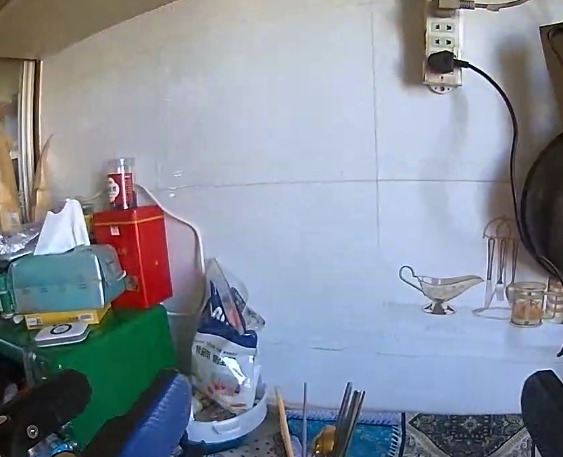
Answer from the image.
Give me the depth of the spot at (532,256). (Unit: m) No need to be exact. 0.52 meters
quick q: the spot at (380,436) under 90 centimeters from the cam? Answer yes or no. yes
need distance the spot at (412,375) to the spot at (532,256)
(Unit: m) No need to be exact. 0.29 meters
